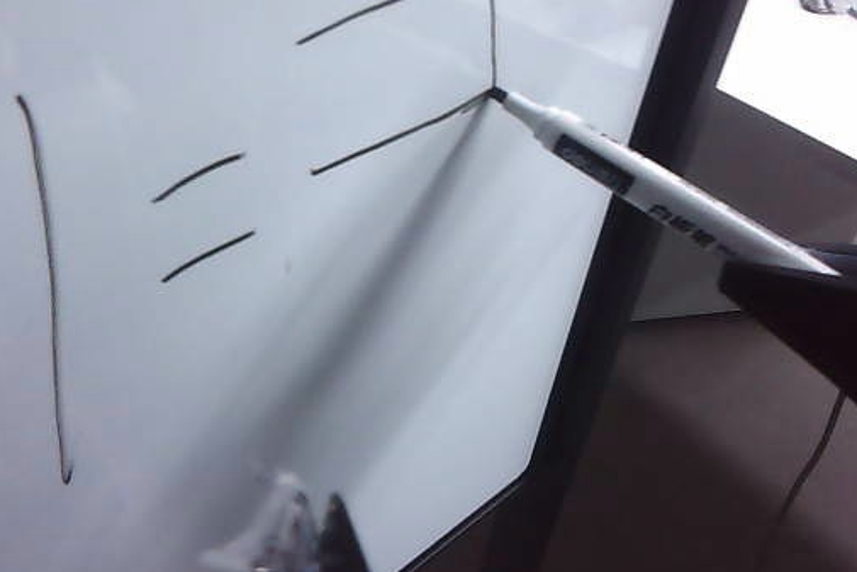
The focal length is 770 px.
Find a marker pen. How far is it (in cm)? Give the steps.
Position in the image: (616, 167)
Opposite edges: (488, 93), (783, 266)
Size in the image = sqrt((783 - 488)**2 + (266 - 93)**2) = 342 px
Actual size ~ 11.2 cm
Depth = focal length * actual size / size in the image = 770 * 11.2 / 342 = 25.2 cm
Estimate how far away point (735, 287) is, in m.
0.239
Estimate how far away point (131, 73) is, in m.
0.180
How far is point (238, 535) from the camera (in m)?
0.318
